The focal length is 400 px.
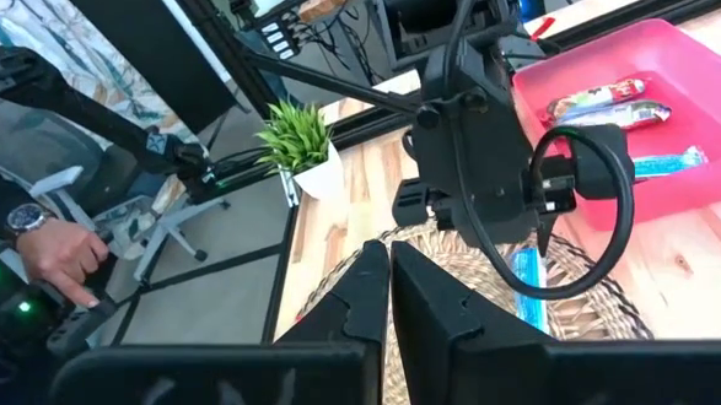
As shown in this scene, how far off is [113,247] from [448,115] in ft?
9.12

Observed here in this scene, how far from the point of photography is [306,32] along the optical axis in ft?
5.62

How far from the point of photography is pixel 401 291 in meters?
0.09

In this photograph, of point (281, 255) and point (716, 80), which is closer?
point (716, 80)

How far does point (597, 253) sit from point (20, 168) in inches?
93.89

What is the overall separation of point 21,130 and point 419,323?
2563mm

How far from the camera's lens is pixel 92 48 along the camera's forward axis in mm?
2521

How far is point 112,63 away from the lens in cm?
263.0

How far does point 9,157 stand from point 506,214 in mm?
2395

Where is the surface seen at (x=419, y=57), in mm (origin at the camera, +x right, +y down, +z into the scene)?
(37, -90, 246)

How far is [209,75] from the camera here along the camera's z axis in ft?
10.16

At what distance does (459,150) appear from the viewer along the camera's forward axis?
21.8 cm

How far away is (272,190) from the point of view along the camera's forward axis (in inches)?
90.95

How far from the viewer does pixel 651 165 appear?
1.310ft

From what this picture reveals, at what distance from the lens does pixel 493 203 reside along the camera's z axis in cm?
24.9

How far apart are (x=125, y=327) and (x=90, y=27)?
6.319 ft

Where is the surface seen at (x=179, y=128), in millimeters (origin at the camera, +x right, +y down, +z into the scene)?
(-1382, -571, 3028)

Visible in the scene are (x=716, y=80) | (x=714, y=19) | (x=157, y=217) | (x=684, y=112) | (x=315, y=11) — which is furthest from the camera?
(x=157, y=217)

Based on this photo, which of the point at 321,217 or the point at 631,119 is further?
the point at 321,217

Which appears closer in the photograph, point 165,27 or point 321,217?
point 321,217

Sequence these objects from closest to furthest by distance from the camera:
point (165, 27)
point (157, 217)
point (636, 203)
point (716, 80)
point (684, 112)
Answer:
1. point (636, 203)
2. point (716, 80)
3. point (684, 112)
4. point (157, 217)
5. point (165, 27)

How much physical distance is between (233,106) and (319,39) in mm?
1844

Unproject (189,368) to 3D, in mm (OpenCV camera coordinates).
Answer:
(-14, 14, 34)
